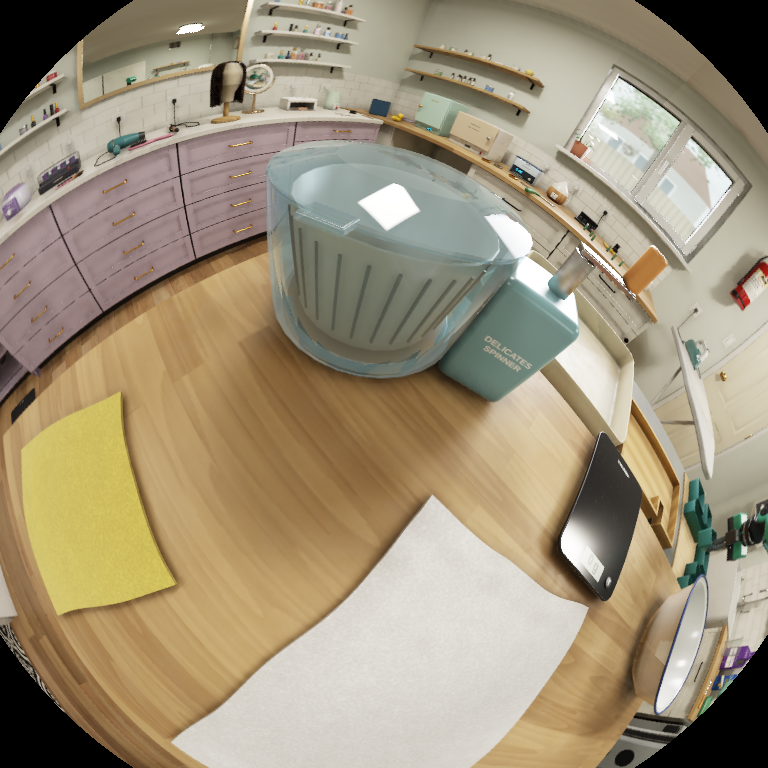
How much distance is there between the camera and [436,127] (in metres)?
1.310

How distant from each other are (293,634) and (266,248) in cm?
192.2

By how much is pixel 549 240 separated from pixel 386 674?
173.4 centimetres

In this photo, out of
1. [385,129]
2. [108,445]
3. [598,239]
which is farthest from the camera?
[385,129]

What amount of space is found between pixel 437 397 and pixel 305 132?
5.660ft

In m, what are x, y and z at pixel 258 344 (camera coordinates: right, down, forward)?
(-0.135, -0.043, 0.275)

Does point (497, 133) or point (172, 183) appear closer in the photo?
point (172, 183)

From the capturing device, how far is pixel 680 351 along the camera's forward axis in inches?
33.43

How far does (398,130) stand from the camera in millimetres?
1375

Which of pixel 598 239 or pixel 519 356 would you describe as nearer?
pixel 519 356

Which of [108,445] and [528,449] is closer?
[108,445]

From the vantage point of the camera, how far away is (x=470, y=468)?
0.272 meters

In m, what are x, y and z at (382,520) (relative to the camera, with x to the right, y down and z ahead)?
(-0.001, 0.122, 0.226)

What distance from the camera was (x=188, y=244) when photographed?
3.787ft

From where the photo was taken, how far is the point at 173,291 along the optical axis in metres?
1.231

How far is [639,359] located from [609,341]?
64.04 inches

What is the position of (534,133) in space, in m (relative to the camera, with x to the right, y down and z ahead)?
(1.052, -1.752, 1.152)

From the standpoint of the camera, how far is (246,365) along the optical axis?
260 millimetres

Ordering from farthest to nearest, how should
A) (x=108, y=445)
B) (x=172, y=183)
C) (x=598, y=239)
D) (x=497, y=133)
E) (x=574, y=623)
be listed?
(x=598, y=239) → (x=497, y=133) → (x=172, y=183) → (x=574, y=623) → (x=108, y=445)

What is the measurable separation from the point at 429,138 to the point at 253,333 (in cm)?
181.8

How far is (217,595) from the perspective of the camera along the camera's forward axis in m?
0.153

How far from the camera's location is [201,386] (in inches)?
9.29

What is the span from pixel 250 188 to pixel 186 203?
15.19 inches
